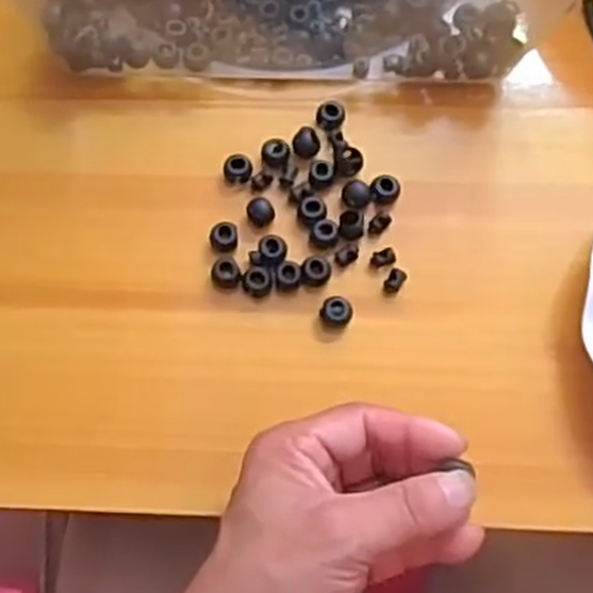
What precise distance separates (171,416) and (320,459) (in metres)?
0.091

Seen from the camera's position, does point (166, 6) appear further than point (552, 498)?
Yes

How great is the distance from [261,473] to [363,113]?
8.96 inches

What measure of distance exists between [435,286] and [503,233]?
0.157 ft

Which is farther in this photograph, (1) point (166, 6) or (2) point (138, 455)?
(1) point (166, 6)

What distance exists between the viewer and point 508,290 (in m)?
0.448

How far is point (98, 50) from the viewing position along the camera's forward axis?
447 mm

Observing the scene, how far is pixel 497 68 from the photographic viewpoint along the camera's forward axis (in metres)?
0.457

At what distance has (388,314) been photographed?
0.438 meters

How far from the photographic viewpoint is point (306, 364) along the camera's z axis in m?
0.430

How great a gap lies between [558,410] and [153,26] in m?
0.297

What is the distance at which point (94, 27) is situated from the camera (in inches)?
17.80

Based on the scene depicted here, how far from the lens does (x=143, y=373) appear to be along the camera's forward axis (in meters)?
0.423

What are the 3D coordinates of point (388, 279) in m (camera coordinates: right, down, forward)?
(0.046, -0.009, 0.441)

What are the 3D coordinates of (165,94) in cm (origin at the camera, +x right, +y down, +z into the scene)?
(-7.4, -11.5, 47.0)

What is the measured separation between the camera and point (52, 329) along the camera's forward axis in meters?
0.422

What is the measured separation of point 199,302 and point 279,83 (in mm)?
136

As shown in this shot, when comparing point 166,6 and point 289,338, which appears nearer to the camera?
point 289,338

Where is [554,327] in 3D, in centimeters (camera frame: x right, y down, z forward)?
(13.0, 1.4, 44.9)

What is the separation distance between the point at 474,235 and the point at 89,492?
9.17 inches

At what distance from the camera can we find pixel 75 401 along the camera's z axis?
0.416m
